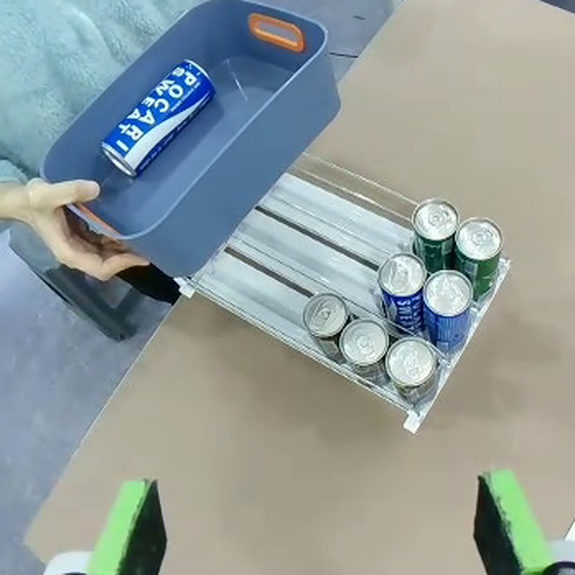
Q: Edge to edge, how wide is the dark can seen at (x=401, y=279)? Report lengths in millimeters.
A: Approx. 43 millimeters.
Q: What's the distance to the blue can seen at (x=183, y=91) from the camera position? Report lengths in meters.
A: Approx. 0.603 meters.
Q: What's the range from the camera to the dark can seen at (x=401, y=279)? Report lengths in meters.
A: Approx. 0.617 meters.
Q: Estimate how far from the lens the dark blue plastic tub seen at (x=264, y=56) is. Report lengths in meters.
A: Approx. 0.649 meters.
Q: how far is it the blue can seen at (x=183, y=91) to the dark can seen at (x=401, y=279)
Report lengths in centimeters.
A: Approx. 30.9 centimeters.
